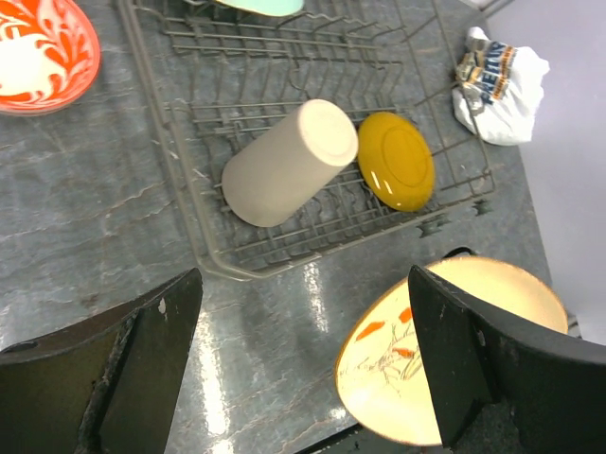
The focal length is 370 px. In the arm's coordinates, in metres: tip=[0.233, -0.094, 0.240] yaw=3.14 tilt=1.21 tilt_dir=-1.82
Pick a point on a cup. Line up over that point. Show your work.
Cup: at (280, 170)
Where the gripper would land: (171, 305)
Error right in the image ≈ 0.057 m
Error up in the image ≈ 0.107 m
Image right, in the arm's axes = (cos(yaw), sin(yaw)) = (cos(3.14), sin(3.14)) = (-1.000, 0.002)
Image up, in the arm's axes = (-sin(yaw), cos(yaw)) = (-0.002, -1.000)
Move = error right · image right + error up · image up = 0.057 · (-1.000, 0.002) + 0.107 · (-0.002, -1.000) = (-0.057, -0.107) m
New position = tip + move = (0.233, -0.094) + (-0.057, -0.107) = (0.176, -0.201) m
Length of the move = √((-0.057)² + (-0.107)²) = 0.121 m
Lined up to begin with (within 0.02 m)? 0.121 ≥ 0.02, so no
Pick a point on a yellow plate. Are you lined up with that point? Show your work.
Yellow plate: at (394, 155)
Where the gripper would land: (171, 305)
Error right in the image ≈ 0.272 m
Error up in the image ≈ 0.207 m
Image right, in the arm's axes = (cos(yaw), sin(yaw)) = (cos(3.14), sin(3.14)) = (-1.000, 0.002)
Image up, in the arm's axes = (-sin(yaw), cos(yaw)) = (-0.002, -1.000)
Move = error right · image right + error up · image up = 0.272 · (-1.000, 0.002) + 0.207 · (-0.002, -1.000) = (-0.272, -0.206) m
New position = tip + move = (0.233, -0.094) + (-0.272, -0.206) = (-0.039, -0.300) m
Length of the move = √((-0.272)² + (-0.206)²) = 0.341 m
Lined up (within 0.02 m)? 0.341 ≥ 0.02, so no
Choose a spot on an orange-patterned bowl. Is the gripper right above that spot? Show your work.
Orange-patterned bowl: at (49, 42)
Where the gripper would land: (171, 305)
Error right in the image ≈ -0.124 m
Error up in the image ≈ 0.211 m
Image right, in the arm's axes = (cos(yaw), sin(yaw)) = (cos(3.14), sin(3.14)) = (-1.000, 0.002)
Image up, in the arm's axes = (-sin(yaw), cos(yaw)) = (-0.002, -1.000)
Move = error right · image right + error up · image up = -0.124 · (-1.000, 0.002) + 0.211 · (-0.002, -1.000) = (0.124, -0.211) m
New position = tip + move = (0.233, -0.094) + (0.124, -0.211) = (0.357, -0.305) m
Length of the move = √(0.124² + (-0.211)²) = 0.245 m
Lined up (within 0.02 m)? 0.245 ≥ 0.02, so no
